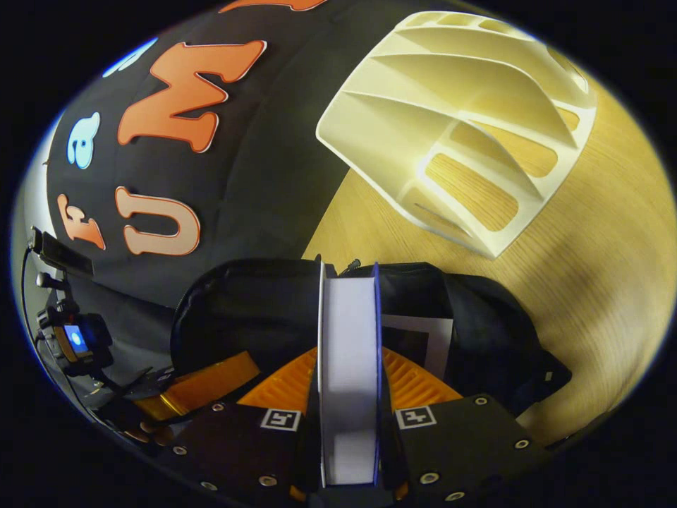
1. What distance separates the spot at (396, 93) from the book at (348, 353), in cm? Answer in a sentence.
Measured point to point, the spot at (396, 93) and the book at (348, 353) are 34 cm apart.
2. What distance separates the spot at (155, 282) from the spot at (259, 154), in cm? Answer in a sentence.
Measured point to point, the spot at (155, 282) and the spot at (259, 154) are 72 cm apart.
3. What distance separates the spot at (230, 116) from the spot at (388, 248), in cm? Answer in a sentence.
Measured point to point, the spot at (230, 116) and the spot at (388, 248) are 47 cm apart.
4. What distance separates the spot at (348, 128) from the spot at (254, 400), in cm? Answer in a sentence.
Measured point to point, the spot at (348, 128) and the spot at (254, 400) are 34 cm apart.
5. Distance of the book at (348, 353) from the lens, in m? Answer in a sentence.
Relative to the camera, the book at (348, 353) sits at a depth of 0.11 m.
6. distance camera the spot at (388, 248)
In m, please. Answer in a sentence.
In camera coordinates, the spot at (388, 248) has a depth of 0.37 m.
